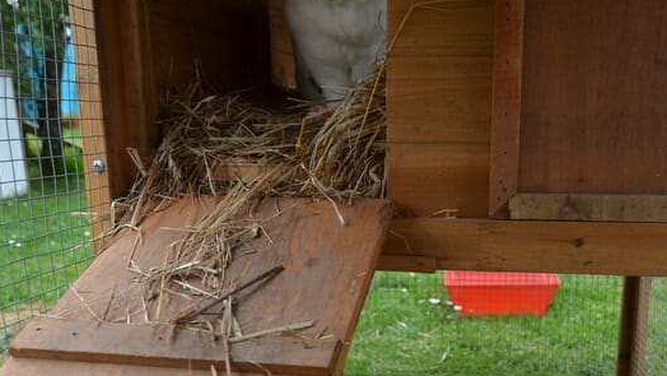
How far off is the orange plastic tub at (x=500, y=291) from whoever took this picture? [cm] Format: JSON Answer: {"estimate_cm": 235.4}
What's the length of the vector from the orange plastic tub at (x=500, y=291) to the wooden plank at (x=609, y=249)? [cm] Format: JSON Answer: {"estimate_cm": 129.4}
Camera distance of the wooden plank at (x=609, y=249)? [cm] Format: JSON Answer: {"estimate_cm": 106.2}
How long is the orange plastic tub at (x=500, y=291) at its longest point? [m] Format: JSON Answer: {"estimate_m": 0.318}
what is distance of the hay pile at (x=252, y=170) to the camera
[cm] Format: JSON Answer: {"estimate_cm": 113.7}
